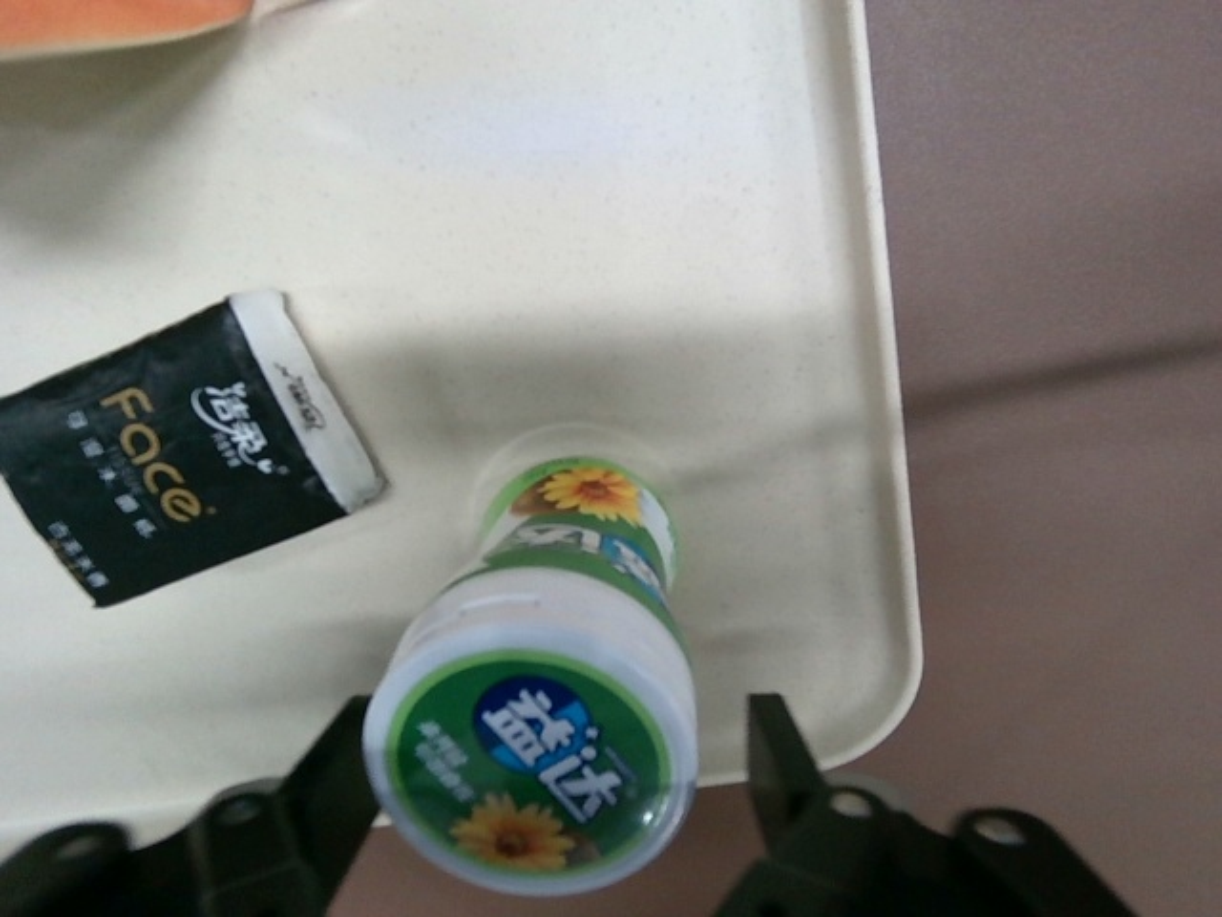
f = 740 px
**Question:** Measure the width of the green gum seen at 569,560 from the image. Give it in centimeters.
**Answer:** Around 4.9 cm, I'd say.

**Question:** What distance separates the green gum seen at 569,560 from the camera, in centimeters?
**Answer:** Around 12.8 cm.

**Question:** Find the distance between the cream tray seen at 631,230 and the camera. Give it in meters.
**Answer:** 0.167 m or so.

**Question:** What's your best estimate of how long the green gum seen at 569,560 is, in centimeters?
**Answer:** It comes to about 9.1 cm.

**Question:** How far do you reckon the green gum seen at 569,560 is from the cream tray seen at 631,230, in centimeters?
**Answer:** roughly 8.0 cm

